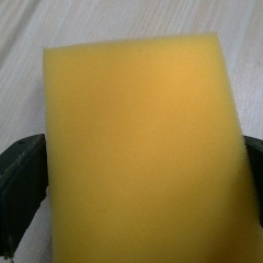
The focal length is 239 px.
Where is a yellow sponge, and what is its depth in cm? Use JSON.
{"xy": [144, 153], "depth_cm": 7.8}
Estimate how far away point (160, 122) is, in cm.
8.1
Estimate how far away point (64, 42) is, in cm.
12.5
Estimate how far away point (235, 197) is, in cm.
7.7
